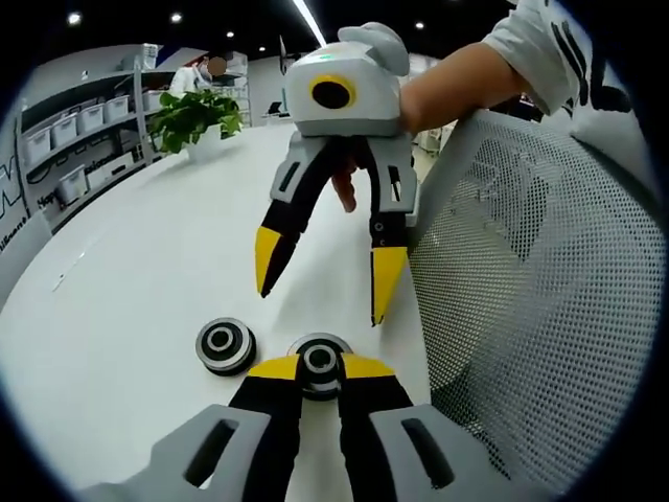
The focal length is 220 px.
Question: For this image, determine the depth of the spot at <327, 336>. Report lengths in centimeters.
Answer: 13.9 centimeters.

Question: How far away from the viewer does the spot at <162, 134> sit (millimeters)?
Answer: 520 millimeters from the camera.

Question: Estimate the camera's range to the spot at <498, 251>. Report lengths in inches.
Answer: 6.0 inches from the camera.

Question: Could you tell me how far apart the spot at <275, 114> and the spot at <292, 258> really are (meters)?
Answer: It's about 2.049 meters.

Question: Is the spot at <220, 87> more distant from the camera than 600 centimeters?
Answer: no

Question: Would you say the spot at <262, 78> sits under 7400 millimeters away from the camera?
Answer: yes

